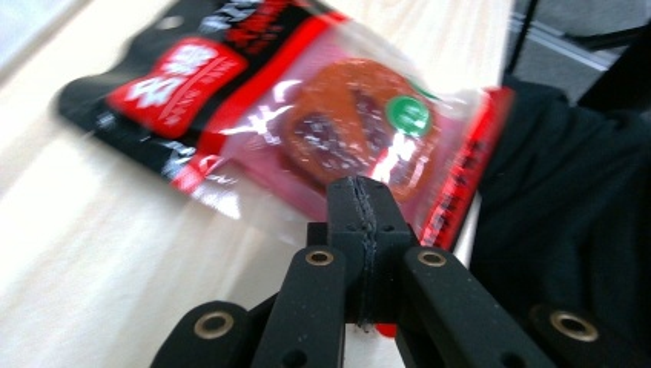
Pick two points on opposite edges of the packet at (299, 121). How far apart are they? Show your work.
Real span ≈ 15.1 cm
Endpoints: (130, 40), (468, 202)
Apparent span = √((468 - 130)² + (202 - 40)²) = 375 px
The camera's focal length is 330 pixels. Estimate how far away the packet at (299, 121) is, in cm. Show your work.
Depth = focal length × real span / apparent span = 330 × 15.1 / 375 = 13.3 cm
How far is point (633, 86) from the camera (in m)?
0.296
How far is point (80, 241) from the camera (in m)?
0.113
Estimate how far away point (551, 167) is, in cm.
23.4
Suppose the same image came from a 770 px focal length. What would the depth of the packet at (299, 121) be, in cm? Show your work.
Depth = focal length × real span / apparent span = 770 × 15.1 / 375 = 31.0 cm
